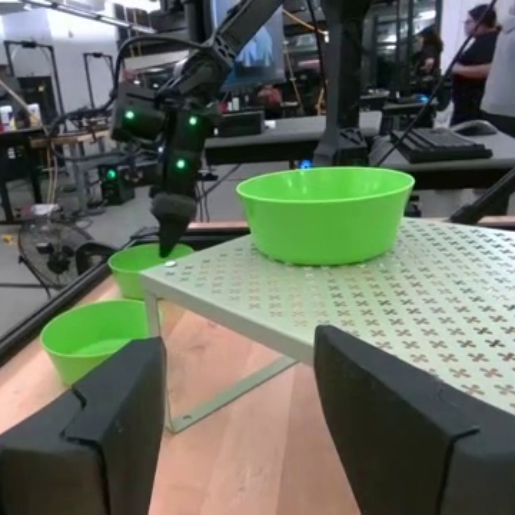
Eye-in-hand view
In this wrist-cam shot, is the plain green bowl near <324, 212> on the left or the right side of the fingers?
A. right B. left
A.
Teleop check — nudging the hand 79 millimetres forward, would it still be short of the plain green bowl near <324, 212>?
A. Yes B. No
A.
